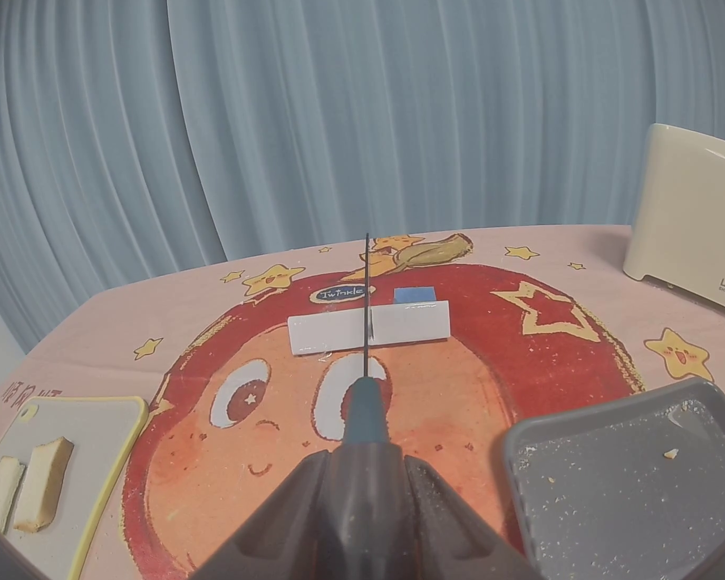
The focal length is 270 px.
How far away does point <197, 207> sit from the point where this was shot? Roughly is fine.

0.88 m

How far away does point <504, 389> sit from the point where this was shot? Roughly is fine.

0.14 m

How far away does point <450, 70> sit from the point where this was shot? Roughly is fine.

0.65 m

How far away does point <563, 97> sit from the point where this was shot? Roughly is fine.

0.63 m

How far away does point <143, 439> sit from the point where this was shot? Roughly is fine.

0.14 m

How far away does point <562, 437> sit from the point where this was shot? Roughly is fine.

0.10 m

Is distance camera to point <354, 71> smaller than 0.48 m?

nope

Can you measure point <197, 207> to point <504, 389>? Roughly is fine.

1.06 m

